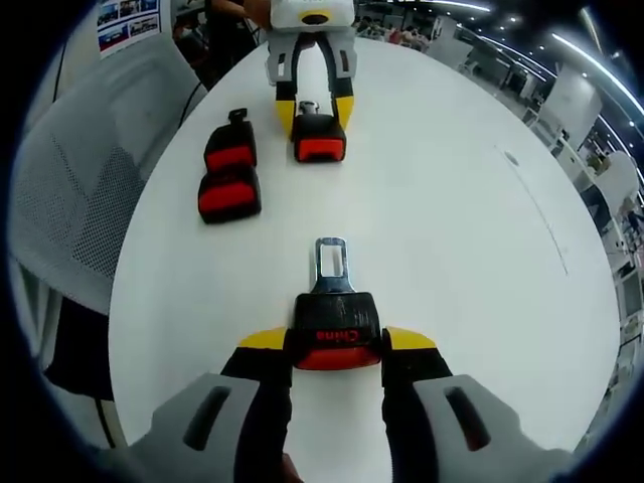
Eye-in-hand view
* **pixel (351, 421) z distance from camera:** 10.4 centimetres
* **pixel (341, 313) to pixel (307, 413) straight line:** 7.3 centimetres
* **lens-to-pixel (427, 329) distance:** 14.2 centimetres
